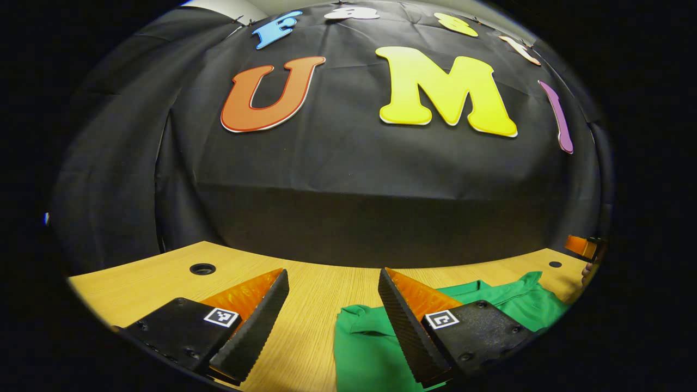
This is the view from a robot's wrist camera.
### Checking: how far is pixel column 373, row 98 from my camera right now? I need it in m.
I'd say 0.297 m.

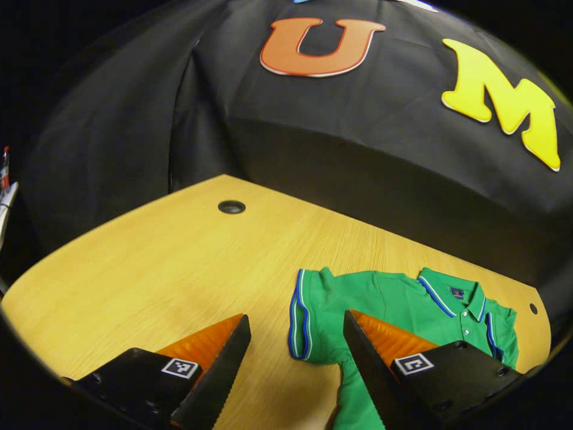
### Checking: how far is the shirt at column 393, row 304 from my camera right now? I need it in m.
I'd say 0.202 m.

